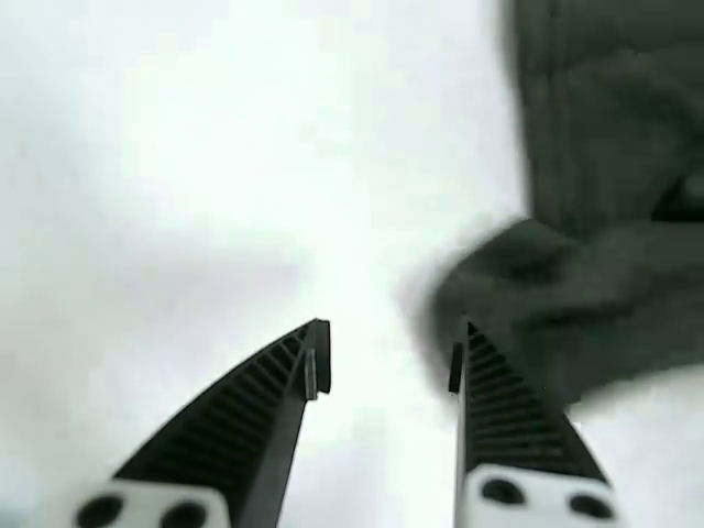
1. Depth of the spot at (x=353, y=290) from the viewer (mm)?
Looks like 204 mm.
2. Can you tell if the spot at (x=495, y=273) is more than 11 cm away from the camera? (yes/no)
Yes
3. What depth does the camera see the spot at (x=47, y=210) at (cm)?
Somewhere near 21.4 cm.
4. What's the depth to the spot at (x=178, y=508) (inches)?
The spot at (x=178, y=508) sits about 2.8 in away.
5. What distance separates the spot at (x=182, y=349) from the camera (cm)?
Depth: 21.9 cm.
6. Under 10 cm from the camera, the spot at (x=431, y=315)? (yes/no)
No
